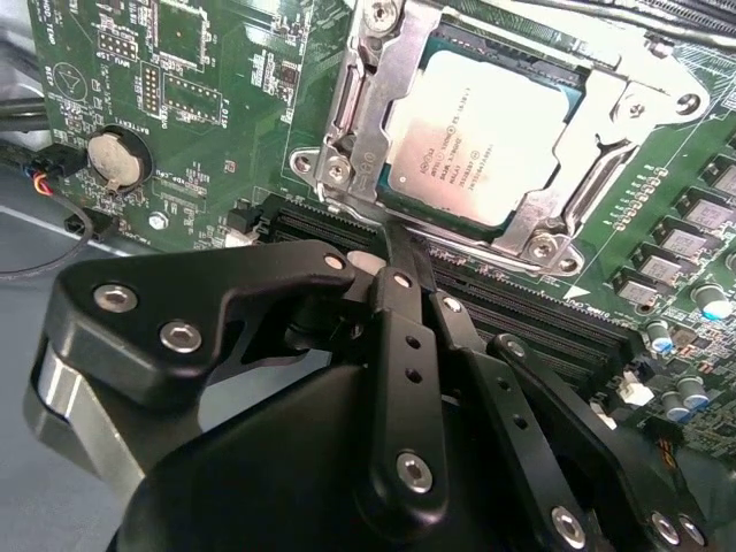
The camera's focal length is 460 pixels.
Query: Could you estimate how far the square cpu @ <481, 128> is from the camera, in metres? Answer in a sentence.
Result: It's roughly 0.125 m from the lens.
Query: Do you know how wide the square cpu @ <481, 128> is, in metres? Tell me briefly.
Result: Probably around 0.046 m.
